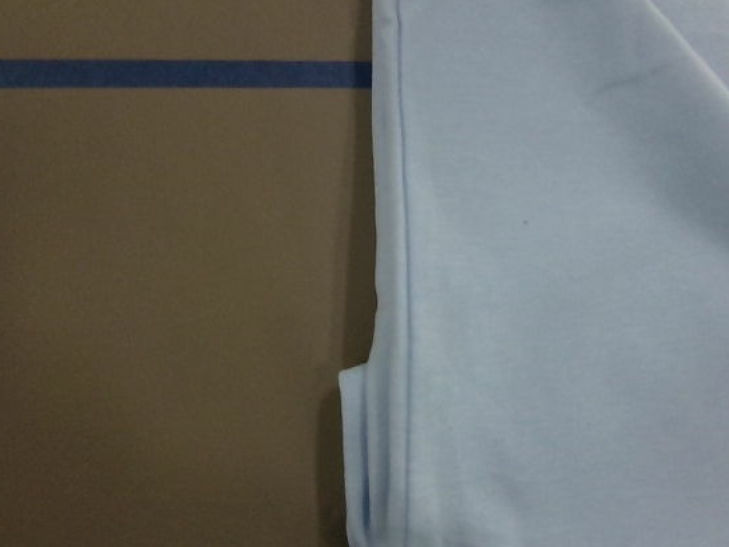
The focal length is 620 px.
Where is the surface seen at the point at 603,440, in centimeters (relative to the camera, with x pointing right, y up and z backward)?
(6.9, -4.9, -17.9)

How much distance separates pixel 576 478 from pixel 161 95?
0.171 meters

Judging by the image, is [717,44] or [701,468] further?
[717,44]

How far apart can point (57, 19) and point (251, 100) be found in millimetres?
68

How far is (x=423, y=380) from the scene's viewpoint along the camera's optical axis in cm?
17.7

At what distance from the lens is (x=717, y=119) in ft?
0.684

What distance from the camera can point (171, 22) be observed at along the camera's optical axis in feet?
0.676

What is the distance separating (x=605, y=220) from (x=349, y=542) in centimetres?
12.5

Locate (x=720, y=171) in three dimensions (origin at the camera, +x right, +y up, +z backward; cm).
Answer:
(11.8, 3.4, -20.4)

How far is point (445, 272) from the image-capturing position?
0.618 ft

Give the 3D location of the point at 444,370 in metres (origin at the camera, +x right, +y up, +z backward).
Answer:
(0.023, -0.028, -0.180)

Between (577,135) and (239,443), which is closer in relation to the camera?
(239,443)

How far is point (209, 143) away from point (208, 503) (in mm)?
106

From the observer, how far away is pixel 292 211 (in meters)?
0.192

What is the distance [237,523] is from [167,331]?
56 mm

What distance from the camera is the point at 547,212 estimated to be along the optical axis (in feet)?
0.650

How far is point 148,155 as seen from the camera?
0.191m

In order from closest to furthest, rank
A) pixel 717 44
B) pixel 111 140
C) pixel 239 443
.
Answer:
pixel 239 443 → pixel 111 140 → pixel 717 44

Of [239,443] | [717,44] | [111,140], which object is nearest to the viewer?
[239,443]

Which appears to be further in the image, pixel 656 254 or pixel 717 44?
pixel 717 44

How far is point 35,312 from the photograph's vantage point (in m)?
0.175

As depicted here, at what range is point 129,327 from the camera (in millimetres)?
177

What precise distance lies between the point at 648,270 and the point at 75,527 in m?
0.181
